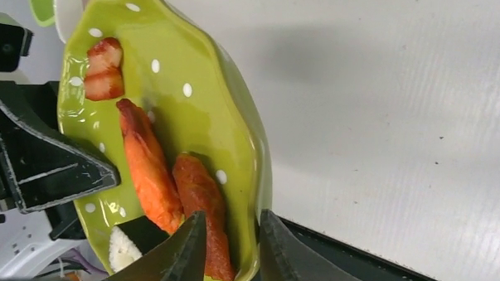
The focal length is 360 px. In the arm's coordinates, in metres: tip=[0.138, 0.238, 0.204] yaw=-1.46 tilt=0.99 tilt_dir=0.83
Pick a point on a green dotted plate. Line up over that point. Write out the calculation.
Green dotted plate: at (182, 79)
Spot straight below the gripper: (407, 161)
Error right in the picture ≈ -0.054 m
Error up in the picture ≈ 0.058 m
Picture right, in the arm's axes = (cos(yaw), sin(yaw)) = (cos(-1.46), sin(-1.46)) = (0.111, -0.994)
Picture up, in the arm's axes = (-sin(yaw), cos(yaw)) = (0.994, 0.111)
Move = error right × picture right + error up × picture up = -0.054 × (0.111, -0.994) + 0.058 × (0.994, 0.111) = (0.052, 0.060) m
New position = tip + move = (0.138, 0.238) + (0.052, 0.060) = (0.190, 0.298) m
Distance to move = √(0.052² + 0.060²) = 0.079 m
Lined up before the move (within 0.02 m)? 0.079 ≥ 0.02, so no
